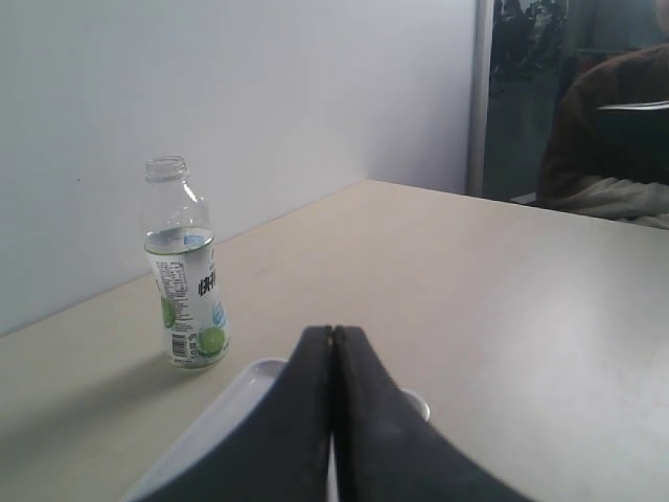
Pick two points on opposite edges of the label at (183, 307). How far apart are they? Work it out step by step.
Physical size ≈ 5.9 cm
Edges: (162, 311), (219, 302)
Apparent size = sqrt((219 - 162)^2 + (311 - 302)^2) = 58 px
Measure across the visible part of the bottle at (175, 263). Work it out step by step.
Physical size ≈ 6.0 cm
Edges: (151, 267), (213, 257)
Apparent size = sqrt((213 - 151)^2 + (267 - 257)^2) = 63 px
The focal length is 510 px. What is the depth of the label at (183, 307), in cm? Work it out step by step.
Depth = focal length * physical size / apparent size = 510 * 5.9 / 58 = 51.9 cm
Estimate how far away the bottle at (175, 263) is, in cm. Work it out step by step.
Depth = focal length * physical size / apparent size = 510 * 6.0 / 63 = 48.6 cm
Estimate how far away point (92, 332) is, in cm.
63.6
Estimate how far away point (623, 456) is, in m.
0.421
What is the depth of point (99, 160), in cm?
68.9
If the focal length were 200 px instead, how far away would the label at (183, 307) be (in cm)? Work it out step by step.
Depth = focal length * physical size / apparent size = 200 * 5.9 / 58 = 20.3 cm
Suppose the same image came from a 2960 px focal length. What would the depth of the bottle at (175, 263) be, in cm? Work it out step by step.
Depth = focal length * physical size / apparent size = 2960 * 6.0 / 63 = 281.9 cm
